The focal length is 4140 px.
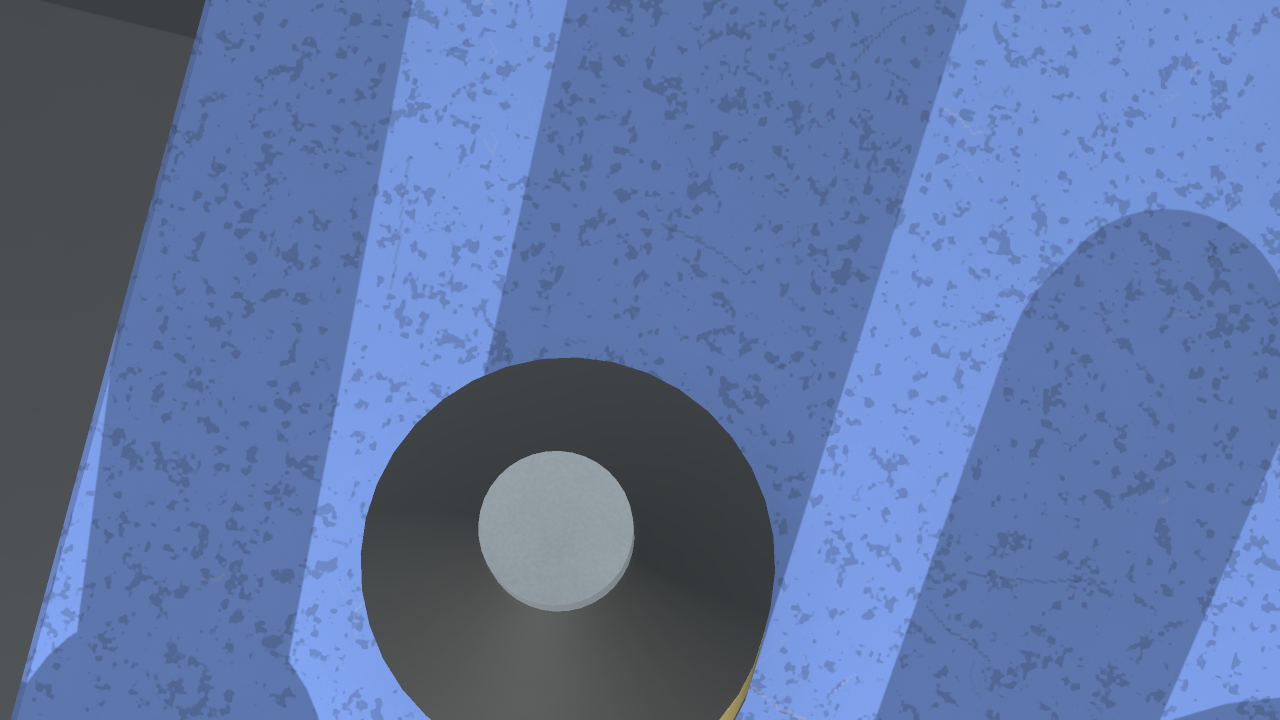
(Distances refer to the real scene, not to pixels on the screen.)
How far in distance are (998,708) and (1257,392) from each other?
0.110m

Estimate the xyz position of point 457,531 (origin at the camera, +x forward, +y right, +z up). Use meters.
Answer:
(0.836, -0.037, -0.035)

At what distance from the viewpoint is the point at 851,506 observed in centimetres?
111.3

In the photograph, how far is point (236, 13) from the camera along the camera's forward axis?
3.716 ft

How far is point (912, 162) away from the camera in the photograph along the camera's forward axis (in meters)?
1.125

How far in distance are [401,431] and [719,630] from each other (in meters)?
0.271

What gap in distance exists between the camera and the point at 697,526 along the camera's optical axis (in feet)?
2.784

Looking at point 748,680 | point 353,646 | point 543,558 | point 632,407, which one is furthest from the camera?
point 353,646

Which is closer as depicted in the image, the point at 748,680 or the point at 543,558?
the point at 543,558

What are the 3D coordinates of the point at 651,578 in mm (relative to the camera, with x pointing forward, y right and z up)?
(832, 2, -44)

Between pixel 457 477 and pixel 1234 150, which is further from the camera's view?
pixel 1234 150

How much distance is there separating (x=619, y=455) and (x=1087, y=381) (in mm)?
305

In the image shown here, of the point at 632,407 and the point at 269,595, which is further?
the point at 269,595

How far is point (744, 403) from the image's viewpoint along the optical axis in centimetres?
111.7

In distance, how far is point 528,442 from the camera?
0.840 metres

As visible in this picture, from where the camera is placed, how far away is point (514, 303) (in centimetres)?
112.1

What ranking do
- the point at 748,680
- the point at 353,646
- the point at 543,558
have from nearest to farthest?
the point at 543,558
the point at 748,680
the point at 353,646

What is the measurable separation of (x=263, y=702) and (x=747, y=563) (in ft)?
0.902

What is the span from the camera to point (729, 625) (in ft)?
2.831

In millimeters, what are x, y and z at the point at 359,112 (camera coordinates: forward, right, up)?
(1129, -76, 67)

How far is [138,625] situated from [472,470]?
0.289m

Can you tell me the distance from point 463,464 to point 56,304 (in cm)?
102.1

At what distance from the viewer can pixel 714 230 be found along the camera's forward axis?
112.3 cm
